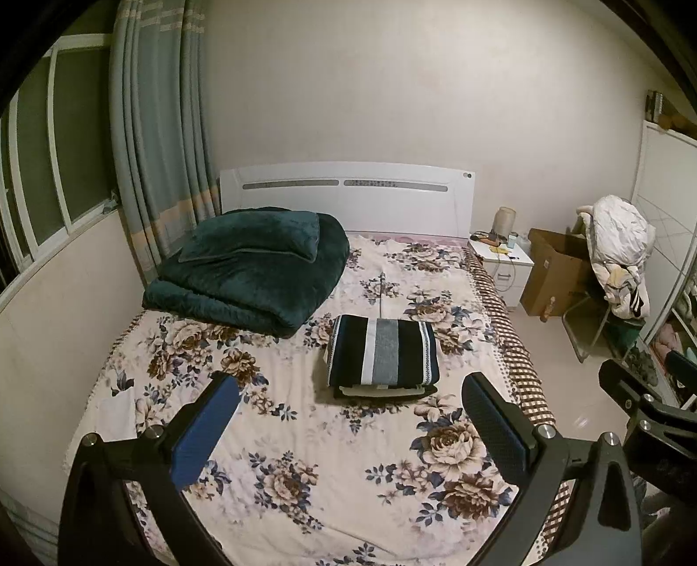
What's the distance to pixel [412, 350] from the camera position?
2 ft
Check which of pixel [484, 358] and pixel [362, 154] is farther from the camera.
pixel [362, 154]
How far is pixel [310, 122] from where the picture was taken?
5 ft
